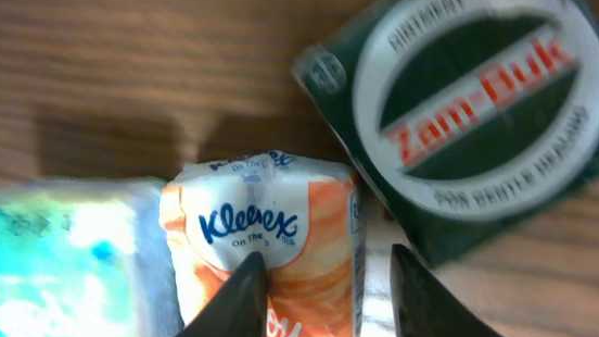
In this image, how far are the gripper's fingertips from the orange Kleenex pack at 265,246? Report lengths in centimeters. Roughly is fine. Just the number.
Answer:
2
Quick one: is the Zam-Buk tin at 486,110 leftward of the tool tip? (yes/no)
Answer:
no
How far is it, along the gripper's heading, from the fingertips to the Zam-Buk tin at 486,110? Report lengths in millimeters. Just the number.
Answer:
5
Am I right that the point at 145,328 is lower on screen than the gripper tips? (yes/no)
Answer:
yes
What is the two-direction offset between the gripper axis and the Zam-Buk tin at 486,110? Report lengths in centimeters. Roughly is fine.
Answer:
right by 4; up by 5
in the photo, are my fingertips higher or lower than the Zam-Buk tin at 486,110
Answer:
lower
